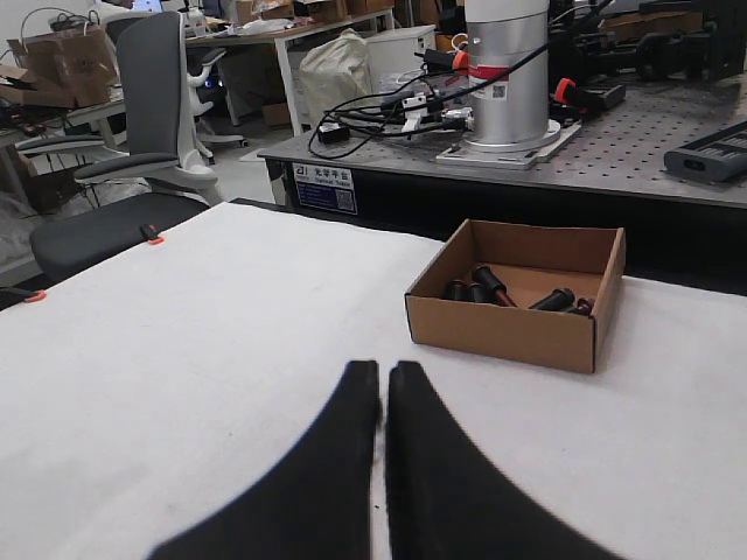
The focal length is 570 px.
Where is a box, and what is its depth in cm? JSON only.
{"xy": [535, 261], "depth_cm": 56.8}
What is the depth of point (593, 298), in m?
0.512
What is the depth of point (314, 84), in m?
3.731
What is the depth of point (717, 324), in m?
0.455
